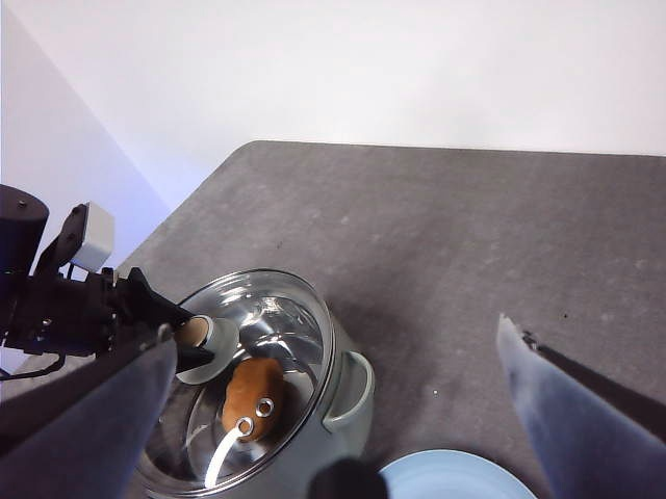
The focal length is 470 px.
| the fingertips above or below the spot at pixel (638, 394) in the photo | above |
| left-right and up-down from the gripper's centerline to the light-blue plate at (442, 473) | right 97 millimetres and down 288 millimetres |
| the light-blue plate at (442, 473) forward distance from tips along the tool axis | 223 millimetres |
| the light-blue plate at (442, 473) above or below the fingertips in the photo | below |
